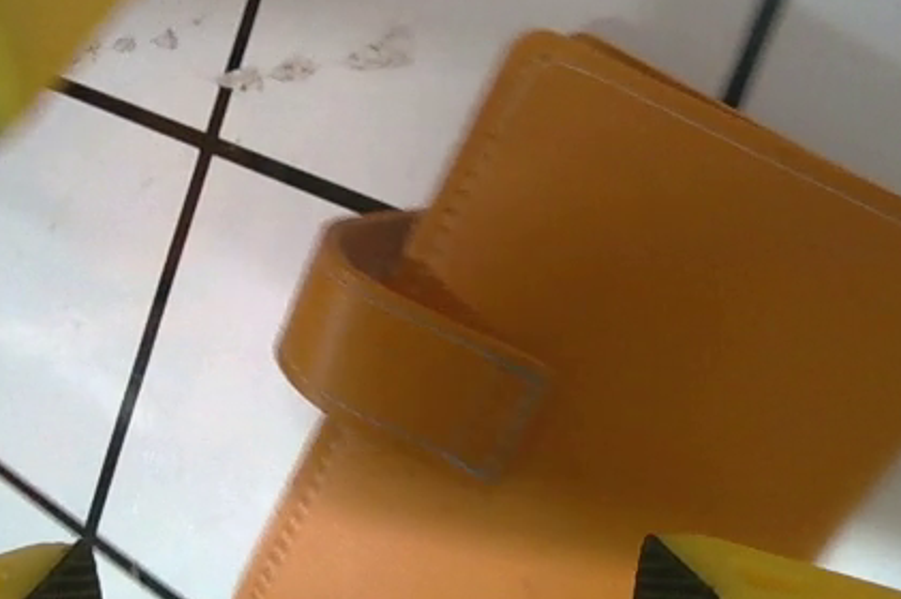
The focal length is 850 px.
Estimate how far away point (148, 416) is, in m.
0.20
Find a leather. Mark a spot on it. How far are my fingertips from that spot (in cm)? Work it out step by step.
Where the fingertips would meet: pixel (364, 584), depth ~ 9.3 cm
Leather: pixel (735, 317), depth ~ 11.4 cm
Ahead = object depth - fingertip depth = 11.4 - 9.3 = 2.1 cm
Right of the fingertips ~ 5.1 cm
Down from the fingertips ~ -2.8 cm
Total distance = sqrt(ahead**2 + right**2 + down**2) = sqrt(2.1**2 + 5.1**2 + (-2.8)**2) = 6.2 cm
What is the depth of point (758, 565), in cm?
8.0
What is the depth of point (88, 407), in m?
0.21
